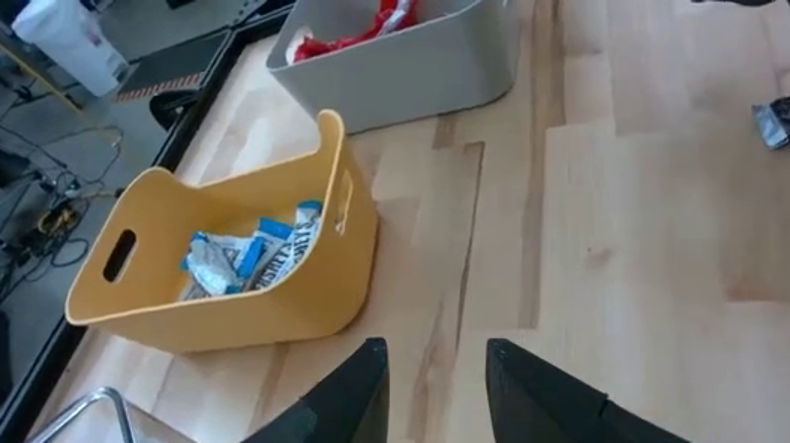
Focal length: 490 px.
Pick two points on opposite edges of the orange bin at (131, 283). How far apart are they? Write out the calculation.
Real size ≈ 21.8 cm
Edges: (66, 310), (375, 206)
Size in the image = √((375 − 66)² + (310 − 206)²) = 326 px
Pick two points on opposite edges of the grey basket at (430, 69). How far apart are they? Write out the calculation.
Real size ≈ 20.1 cm
Edges: (267, 66), (514, 66)
Size in the image = 514 − 267 = 247 px
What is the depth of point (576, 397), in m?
0.07
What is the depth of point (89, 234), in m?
2.39
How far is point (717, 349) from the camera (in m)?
0.22
